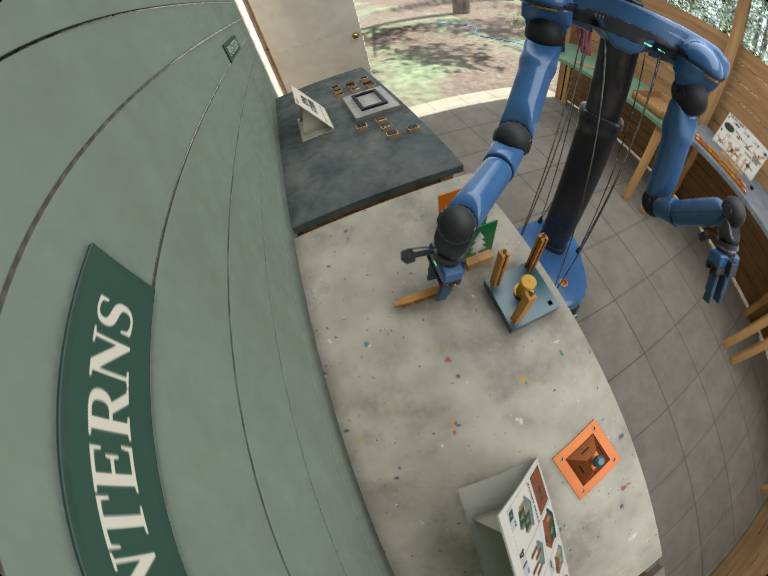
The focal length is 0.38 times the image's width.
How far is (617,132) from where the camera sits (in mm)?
659

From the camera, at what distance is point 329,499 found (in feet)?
1.343

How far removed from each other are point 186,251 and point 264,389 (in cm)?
23.2

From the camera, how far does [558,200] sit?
1093 millimetres

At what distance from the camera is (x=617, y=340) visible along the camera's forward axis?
4.290 feet

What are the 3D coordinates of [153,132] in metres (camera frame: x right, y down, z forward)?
(-0.332, -0.224, 0.279)

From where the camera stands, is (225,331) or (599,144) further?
(599,144)

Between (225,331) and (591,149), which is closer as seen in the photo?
(225,331)

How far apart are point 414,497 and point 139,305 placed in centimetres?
62.8

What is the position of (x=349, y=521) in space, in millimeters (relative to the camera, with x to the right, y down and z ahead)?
(-67, 451, 427)

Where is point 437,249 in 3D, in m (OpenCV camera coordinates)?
(0.108, -0.078, 0.571)

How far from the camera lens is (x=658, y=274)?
1.404 meters

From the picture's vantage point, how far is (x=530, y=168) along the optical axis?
2.024 meters

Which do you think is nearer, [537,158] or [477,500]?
[477,500]

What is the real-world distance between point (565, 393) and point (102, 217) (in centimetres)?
86.3

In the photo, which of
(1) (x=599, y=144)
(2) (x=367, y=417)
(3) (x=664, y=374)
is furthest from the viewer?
(3) (x=664, y=374)

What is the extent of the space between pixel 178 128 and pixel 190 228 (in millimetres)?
202

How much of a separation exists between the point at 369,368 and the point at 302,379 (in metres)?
0.182

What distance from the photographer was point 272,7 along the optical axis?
1571 millimetres

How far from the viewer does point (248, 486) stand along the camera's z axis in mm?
249

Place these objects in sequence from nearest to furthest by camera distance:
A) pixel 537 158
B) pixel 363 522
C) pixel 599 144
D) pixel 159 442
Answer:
pixel 159 442 → pixel 363 522 → pixel 599 144 → pixel 537 158

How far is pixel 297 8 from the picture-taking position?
1.628 metres

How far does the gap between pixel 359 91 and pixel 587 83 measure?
2695mm
